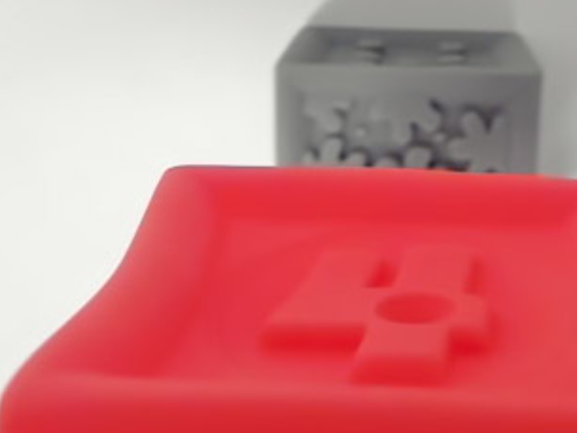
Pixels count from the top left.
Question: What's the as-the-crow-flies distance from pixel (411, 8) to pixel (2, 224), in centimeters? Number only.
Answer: 12.5

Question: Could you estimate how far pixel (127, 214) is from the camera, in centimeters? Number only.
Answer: 26.6

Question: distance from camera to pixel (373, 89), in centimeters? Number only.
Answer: 19.3

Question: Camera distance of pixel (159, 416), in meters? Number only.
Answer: 0.070

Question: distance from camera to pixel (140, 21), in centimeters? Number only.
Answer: 24.8

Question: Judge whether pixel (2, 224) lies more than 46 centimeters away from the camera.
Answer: No.

